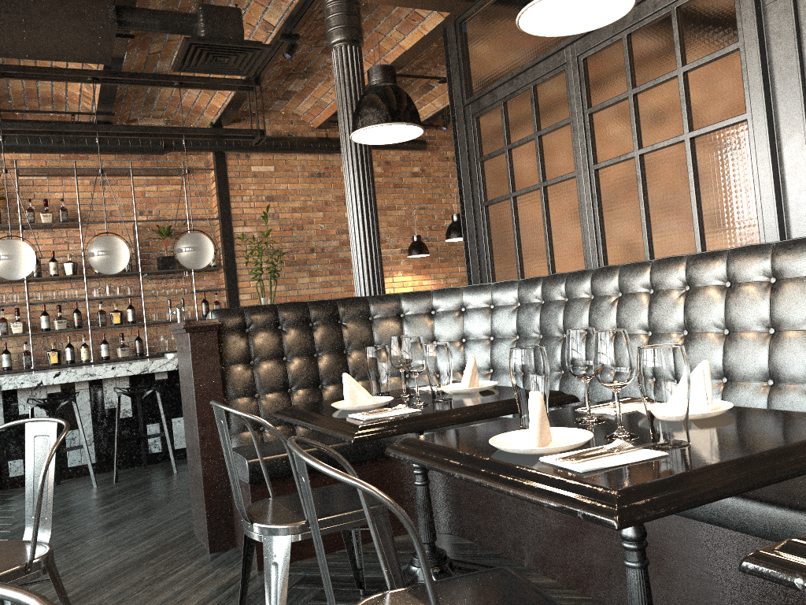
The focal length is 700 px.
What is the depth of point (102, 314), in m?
7.64
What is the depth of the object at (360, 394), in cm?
258.8
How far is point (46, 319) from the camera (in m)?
7.40
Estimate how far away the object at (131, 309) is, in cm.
783.3
